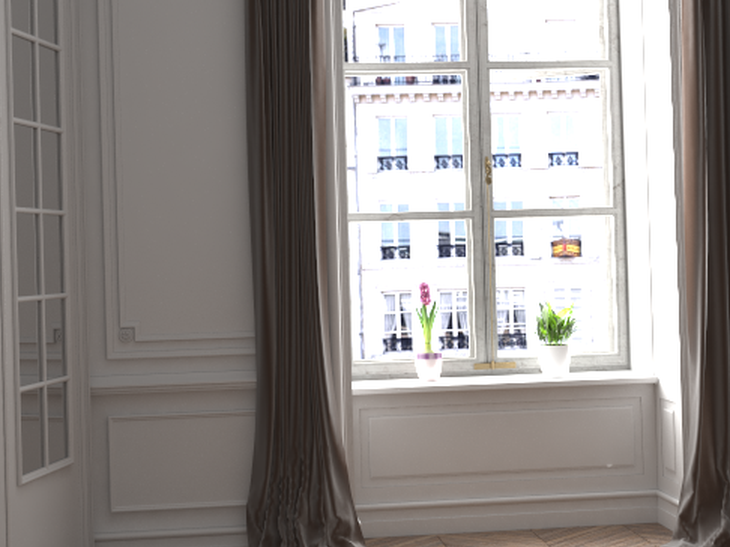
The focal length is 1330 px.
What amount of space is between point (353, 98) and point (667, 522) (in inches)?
167

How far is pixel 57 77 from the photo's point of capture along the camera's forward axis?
5355 millimetres

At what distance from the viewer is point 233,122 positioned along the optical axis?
5.72 meters

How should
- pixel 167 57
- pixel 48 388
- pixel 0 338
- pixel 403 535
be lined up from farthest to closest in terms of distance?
pixel 403 535
pixel 167 57
pixel 48 388
pixel 0 338

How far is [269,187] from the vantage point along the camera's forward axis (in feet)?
18.6

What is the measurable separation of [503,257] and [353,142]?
4.42ft

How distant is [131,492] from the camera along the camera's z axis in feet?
18.6

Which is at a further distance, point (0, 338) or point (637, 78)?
point (637, 78)

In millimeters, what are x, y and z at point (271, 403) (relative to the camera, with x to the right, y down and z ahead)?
(-396, 546, 5616)

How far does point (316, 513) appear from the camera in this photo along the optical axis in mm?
5595

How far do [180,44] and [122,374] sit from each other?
1439mm

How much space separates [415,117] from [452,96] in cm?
31

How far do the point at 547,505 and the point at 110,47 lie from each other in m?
2.89

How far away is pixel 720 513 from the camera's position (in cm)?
577

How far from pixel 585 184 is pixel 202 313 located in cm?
442

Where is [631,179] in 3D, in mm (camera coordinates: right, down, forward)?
(1307, -461, 6499)

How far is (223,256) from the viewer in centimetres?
572

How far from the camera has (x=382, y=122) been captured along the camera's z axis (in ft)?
30.7

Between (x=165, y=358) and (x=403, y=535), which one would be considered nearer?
(x=165, y=358)

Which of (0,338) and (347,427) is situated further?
(347,427)

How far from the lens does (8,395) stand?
4.80 m

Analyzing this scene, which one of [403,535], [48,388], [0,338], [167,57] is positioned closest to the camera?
[0,338]

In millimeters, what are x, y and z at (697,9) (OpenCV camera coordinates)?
(1473, -1168, 5846)
